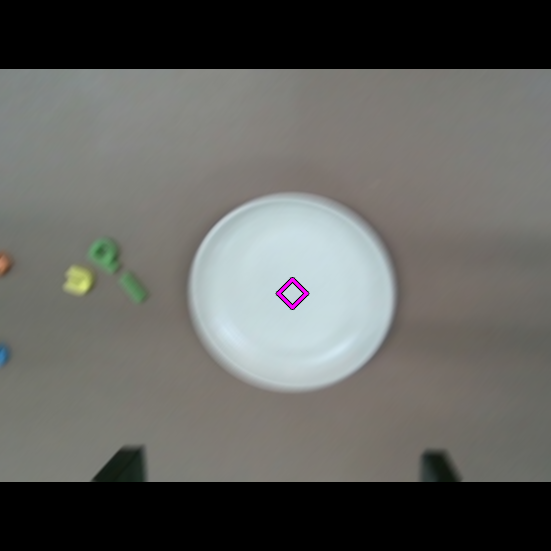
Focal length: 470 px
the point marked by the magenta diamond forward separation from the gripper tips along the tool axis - 324 millimeters
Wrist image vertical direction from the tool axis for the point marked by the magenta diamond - Up
